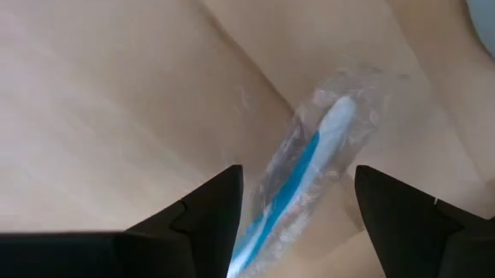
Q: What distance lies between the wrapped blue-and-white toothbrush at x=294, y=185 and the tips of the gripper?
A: The straight-line distance between the gripper tips and the wrapped blue-and-white toothbrush at x=294, y=185 is 0.3 centimetres.
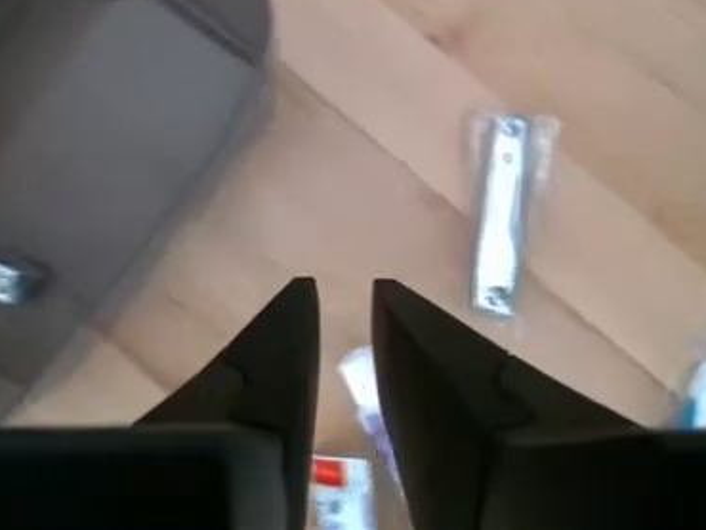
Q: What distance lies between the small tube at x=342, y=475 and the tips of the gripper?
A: The straight-line distance between the gripper tips and the small tube at x=342, y=475 is 15.1 centimetres.
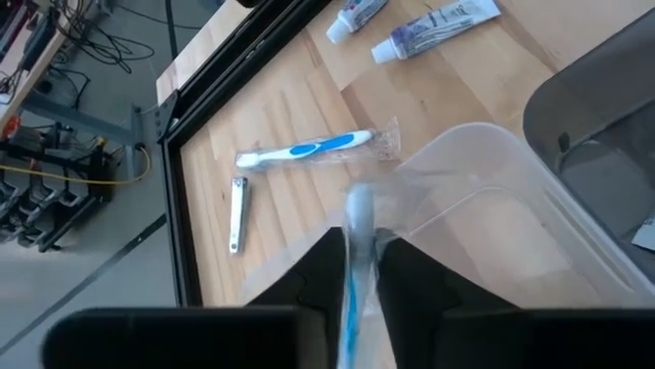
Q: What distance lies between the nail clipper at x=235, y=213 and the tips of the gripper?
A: The straight-line distance between the gripper tips and the nail clipper at x=235, y=213 is 27.6 centimetres.
